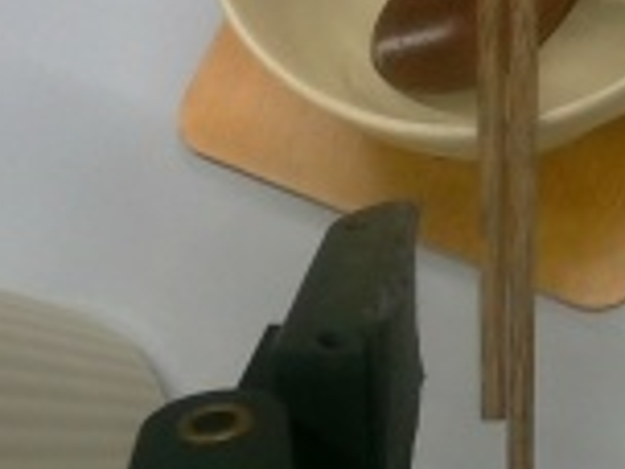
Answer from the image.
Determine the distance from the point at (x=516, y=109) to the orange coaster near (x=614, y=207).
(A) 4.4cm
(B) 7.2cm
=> (B)
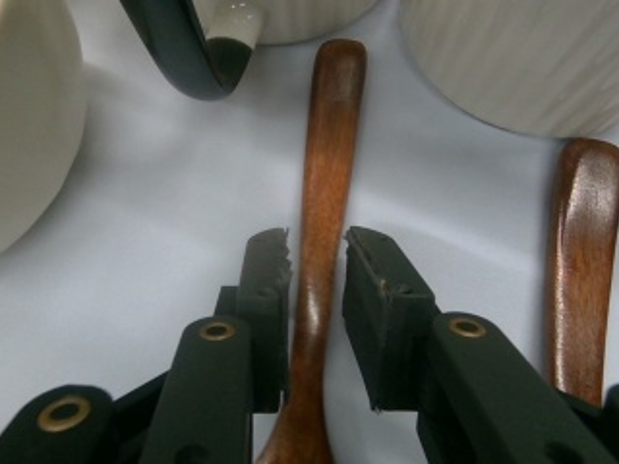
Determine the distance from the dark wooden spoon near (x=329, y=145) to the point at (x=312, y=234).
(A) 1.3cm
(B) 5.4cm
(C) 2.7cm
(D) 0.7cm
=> (C)
